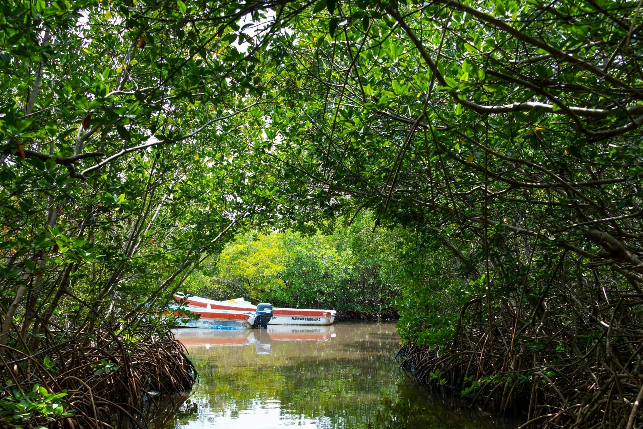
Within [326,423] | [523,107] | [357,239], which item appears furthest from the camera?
[357,239]

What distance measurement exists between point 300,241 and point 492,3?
18.1 m

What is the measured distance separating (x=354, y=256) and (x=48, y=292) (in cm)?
1428

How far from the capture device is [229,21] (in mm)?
2239

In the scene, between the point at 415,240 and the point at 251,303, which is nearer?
the point at 415,240

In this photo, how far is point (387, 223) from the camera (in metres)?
5.80

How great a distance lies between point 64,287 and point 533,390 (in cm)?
439

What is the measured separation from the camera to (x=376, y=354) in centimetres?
1226

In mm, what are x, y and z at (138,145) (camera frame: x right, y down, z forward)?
(-1451, -547, 4182)

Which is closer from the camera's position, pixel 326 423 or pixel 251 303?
pixel 326 423

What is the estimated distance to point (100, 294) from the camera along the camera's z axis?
5389 millimetres

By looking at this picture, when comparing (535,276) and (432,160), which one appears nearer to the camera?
(432,160)

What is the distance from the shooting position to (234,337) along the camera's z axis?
54.5 ft

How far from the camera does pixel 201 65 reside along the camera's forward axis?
327 cm

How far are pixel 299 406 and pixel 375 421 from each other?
1244 millimetres

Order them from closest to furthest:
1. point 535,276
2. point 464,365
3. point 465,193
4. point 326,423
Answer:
1. point 465,193
2. point 535,276
3. point 326,423
4. point 464,365

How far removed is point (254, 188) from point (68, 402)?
2896 millimetres

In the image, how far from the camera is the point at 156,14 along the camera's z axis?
3.13 metres

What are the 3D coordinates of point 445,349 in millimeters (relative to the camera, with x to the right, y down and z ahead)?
(1789, 1955, 7528)

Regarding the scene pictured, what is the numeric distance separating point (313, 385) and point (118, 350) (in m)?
3.41

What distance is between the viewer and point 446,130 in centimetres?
286

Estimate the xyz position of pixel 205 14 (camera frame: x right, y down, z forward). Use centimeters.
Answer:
(-49, -84, 223)

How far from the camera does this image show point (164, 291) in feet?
20.8
